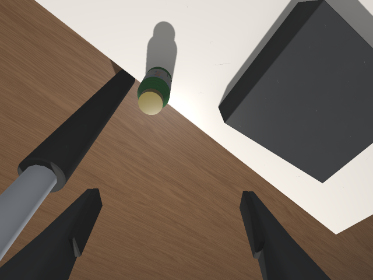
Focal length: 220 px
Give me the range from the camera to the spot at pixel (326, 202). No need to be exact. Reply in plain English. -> Relative to the camera, the spot at pixel (326, 202) sits at a depth of 20 inches.
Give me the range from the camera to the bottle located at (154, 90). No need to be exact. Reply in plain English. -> Relative to the camera, the bottle located at (154, 90) sits at a depth of 10 inches.
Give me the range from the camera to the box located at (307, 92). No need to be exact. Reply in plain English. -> Relative to the camera, the box located at (307, 92) sits at a depth of 12 inches.
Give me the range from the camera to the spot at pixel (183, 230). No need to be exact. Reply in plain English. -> Relative to the camera, the spot at pixel (183, 230) sits at a depth of 66 inches.
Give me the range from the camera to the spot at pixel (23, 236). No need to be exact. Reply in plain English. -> Relative to the camera, the spot at pixel (23, 236) sits at a depth of 66 inches.
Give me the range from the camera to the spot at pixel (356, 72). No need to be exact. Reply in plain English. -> Relative to the camera, the spot at pixel (356, 72) sits at a depth of 11 inches.
